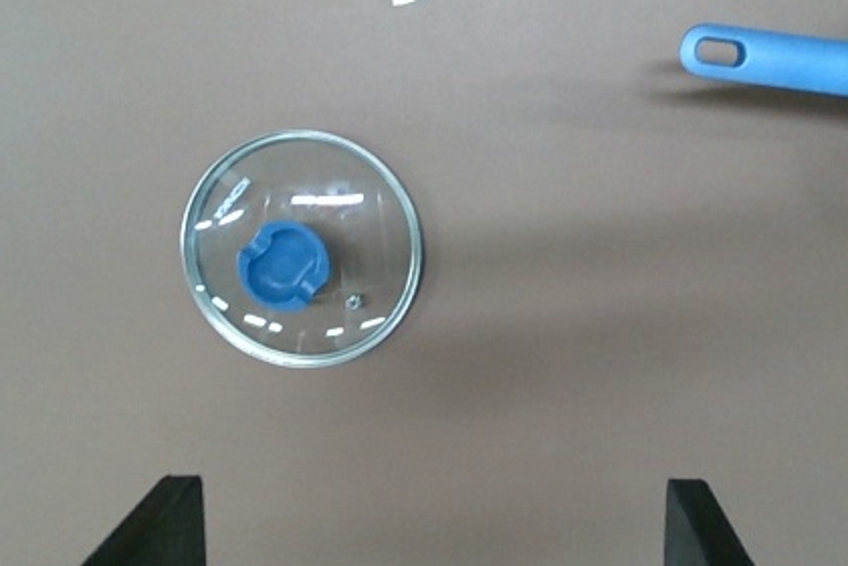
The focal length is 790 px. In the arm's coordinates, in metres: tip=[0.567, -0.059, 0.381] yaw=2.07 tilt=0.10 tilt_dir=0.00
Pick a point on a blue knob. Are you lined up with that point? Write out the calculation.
Blue knob: pixel (283, 267)
Spot straight below the gripper: (501, 187)
Error right in the picture ≈ -0.143 m
Error up in the picture ≈ -0.045 m
Picture right, in the arm's axes = (cos(yaw), sin(yaw)) = (cos(2.07), sin(2.07)) = (-0.479, 0.878)
Picture up, in the arm's axes = (-sin(yaw), cos(yaw)) = (-0.878, -0.479)
Move = error right * picture right + error up * picture up = -0.143 * (-0.479, 0.878) + (-0.045) * (-0.878, -0.479) = (0.108, -0.104) m
Goal = tip + move = (0.567, -0.059) + (0.108, -0.104) = (0.675, -0.163) m
Distance to move = sqrt(0.108^2 + (-0.104)^2) = 0.150 m
Lined up (within 0.02 m)? 0.150 >= 0.02, so no
